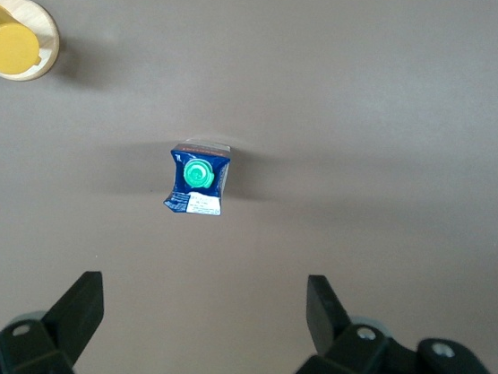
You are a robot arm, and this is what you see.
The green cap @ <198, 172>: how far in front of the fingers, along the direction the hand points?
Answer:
23.6 cm
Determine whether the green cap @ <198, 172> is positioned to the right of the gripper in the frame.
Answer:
no
